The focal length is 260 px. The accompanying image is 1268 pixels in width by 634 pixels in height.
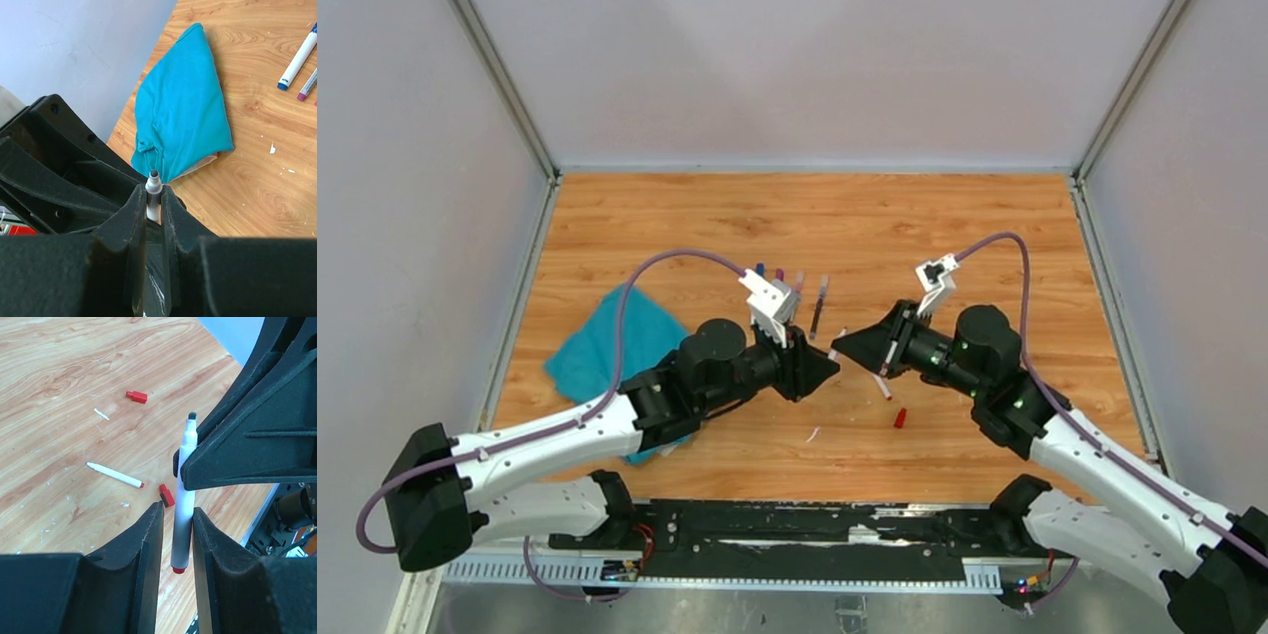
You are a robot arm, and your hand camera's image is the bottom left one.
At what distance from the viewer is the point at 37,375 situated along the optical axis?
1.249 ft

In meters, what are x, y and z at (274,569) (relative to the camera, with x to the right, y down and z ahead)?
(0.015, 0.012, 0.032)

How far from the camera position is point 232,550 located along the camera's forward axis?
0.08 meters

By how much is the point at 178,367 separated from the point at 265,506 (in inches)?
12.38

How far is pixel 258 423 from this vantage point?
11.5 centimetres

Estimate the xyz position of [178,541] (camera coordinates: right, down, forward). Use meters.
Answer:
(0.010, 0.034, 0.132)

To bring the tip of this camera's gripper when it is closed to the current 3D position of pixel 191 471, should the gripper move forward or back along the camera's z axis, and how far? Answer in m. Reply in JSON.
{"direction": "back", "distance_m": 0.034}

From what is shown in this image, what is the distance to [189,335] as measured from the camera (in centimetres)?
56.2

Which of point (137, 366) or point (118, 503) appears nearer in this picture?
point (118, 503)

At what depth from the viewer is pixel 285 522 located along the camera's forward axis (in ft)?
1.40

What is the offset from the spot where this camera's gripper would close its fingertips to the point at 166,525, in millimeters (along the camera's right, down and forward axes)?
(2, 51, 218)

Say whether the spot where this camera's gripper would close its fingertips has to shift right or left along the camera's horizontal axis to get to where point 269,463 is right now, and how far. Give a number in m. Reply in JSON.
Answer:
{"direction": "right", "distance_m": 0.045}

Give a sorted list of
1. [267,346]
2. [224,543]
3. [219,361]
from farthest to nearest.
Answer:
[219,361]
[267,346]
[224,543]

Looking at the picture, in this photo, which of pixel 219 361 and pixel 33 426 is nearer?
pixel 33 426

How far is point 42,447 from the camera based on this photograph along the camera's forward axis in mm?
343

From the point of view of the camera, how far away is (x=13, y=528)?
0.29 meters

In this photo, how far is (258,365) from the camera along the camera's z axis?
12.3 cm

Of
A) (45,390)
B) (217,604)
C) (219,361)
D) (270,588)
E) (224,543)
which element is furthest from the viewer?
(219,361)

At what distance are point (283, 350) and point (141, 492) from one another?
0.912ft

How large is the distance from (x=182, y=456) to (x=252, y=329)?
23.98 inches

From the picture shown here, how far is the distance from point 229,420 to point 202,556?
63 millimetres

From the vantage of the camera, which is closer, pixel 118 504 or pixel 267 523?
pixel 118 504

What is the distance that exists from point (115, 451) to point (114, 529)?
114mm

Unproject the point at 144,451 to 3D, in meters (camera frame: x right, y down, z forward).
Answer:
(-0.021, -0.036, 0.401)

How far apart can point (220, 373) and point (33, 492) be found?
443 millimetres

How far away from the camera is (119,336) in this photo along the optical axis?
0.48m

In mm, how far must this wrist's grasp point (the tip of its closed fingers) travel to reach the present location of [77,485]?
224
